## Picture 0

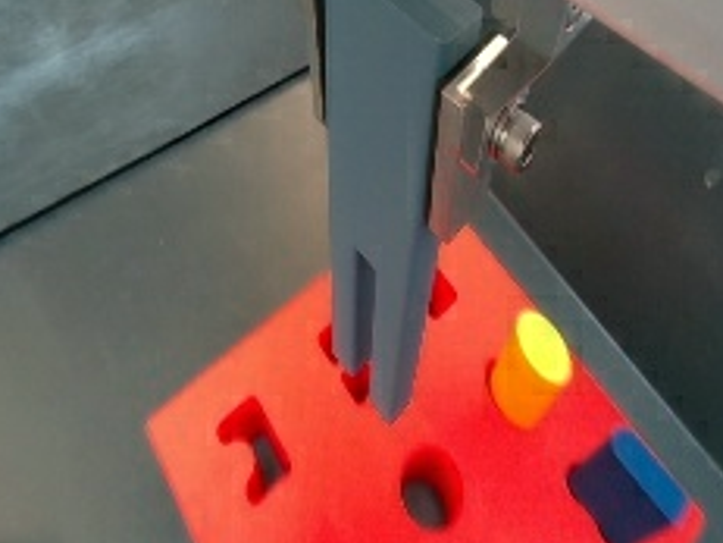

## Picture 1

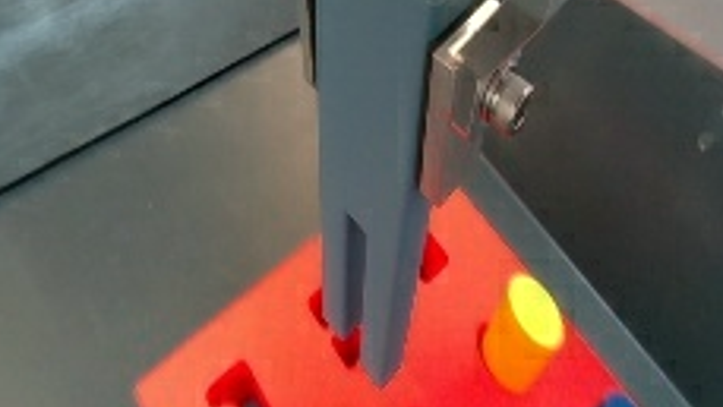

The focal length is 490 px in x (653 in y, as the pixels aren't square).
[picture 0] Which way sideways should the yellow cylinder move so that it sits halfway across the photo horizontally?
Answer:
Left
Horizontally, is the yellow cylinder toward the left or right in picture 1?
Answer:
Right
